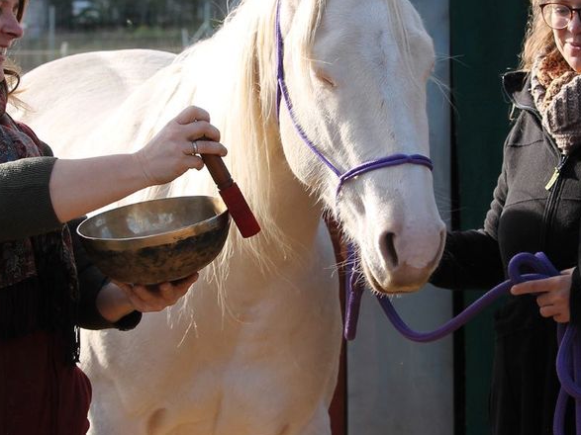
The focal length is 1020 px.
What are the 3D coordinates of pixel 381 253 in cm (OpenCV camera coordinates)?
(16, 6, 183)

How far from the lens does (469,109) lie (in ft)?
12.2

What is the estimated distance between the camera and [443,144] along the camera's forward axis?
372 centimetres

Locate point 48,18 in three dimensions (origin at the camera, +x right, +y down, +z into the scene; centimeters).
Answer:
(-610, -502, 2589)

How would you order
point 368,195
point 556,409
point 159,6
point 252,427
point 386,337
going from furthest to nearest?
point 159,6 → point 386,337 → point 252,427 → point 556,409 → point 368,195

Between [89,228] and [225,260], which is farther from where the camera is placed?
[225,260]

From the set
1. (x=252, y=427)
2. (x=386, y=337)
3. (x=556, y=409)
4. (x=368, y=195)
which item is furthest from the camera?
(x=386, y=337)

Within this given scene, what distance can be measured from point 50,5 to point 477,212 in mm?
24814

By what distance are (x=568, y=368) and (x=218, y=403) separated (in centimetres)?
90

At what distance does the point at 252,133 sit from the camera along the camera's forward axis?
7.43 ft

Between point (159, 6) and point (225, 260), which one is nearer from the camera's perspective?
point (225, 260)

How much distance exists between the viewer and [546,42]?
248 centimetres

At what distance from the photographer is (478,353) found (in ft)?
12.7

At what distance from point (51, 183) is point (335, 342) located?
4.02 ft

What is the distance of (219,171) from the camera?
6.33ft

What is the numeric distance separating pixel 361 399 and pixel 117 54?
169 centimetres

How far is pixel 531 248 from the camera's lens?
2355mm

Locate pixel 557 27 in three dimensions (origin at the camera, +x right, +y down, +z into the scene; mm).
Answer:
(621, -443, 2337)

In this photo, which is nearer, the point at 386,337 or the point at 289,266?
the point at 289,266

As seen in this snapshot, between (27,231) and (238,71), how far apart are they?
0.74m

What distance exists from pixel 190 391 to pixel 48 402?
72 cm

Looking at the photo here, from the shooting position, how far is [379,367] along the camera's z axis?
386 centimetres

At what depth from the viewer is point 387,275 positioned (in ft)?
6.01
